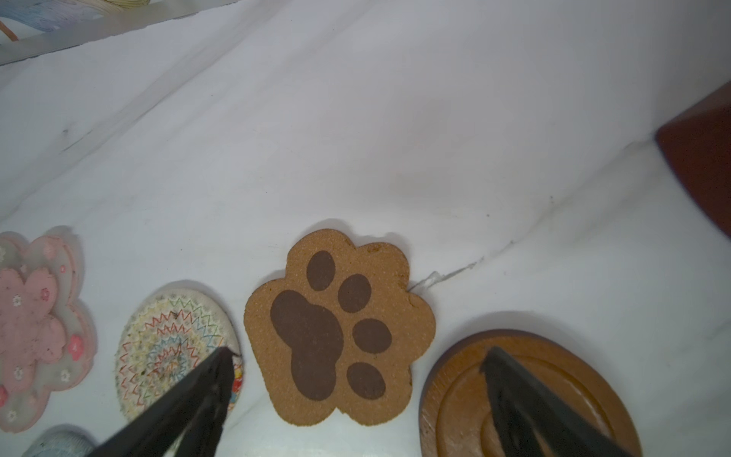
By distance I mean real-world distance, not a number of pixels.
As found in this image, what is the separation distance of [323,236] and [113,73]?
0.24m

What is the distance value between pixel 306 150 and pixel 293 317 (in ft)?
0.36

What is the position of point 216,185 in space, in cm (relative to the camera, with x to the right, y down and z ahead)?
(-10.8, -2.2, 19.7)

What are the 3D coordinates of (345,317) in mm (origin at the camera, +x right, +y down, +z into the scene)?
(-7, 62, 166)

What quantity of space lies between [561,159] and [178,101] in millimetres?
282

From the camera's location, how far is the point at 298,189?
7.30 inches

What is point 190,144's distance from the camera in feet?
0.67

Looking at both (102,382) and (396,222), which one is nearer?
(396,222)

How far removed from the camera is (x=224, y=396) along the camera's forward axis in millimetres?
89

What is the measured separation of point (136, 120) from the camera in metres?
0.22

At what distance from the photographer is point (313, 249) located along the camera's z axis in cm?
17.4

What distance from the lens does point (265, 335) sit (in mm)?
175

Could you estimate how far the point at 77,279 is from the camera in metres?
0.21

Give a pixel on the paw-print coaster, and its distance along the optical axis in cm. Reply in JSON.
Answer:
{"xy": [336, 328], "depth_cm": 16.6}

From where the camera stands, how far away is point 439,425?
0.15 m

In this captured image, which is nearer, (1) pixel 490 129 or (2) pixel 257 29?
(1) pixel 490 129

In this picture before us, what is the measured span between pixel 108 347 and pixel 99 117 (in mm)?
182
